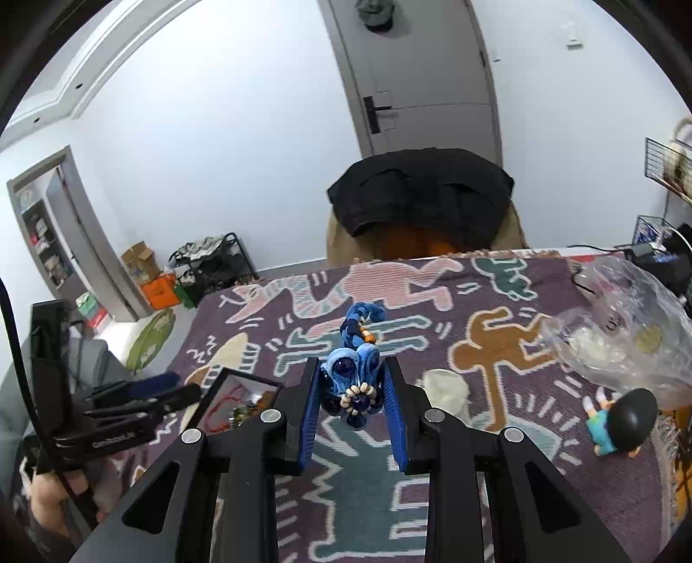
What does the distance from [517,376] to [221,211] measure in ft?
6.542

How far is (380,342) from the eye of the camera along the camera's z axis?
37.4cm

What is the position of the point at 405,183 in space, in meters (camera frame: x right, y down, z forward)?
(0.138, -0.285, 0.611)

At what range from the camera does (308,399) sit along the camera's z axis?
9.2cm

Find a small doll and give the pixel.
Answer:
[621,422]

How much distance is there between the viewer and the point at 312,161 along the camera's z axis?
1489 mm

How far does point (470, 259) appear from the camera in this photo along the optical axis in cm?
44.2

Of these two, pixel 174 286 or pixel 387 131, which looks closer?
pixel 387 131

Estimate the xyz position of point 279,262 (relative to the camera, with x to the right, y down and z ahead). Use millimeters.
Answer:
(-549, -277, 1996)

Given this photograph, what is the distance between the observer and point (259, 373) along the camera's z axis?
0.378 metres

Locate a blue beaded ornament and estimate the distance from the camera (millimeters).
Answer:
(350, 381), 111 millimeters

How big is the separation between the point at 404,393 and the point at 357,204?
58.6cm

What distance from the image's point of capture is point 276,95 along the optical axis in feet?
3.973

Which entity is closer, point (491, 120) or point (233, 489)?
point (233, 489)

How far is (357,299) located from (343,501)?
0.320 m

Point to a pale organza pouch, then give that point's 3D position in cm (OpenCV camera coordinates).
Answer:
(446, 388), at (10.5, 9.9, 26.8)

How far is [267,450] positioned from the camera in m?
0.067

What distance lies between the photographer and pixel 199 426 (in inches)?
10.55

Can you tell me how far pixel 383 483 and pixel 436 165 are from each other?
2.203 feet

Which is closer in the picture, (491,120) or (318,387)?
(318,387)
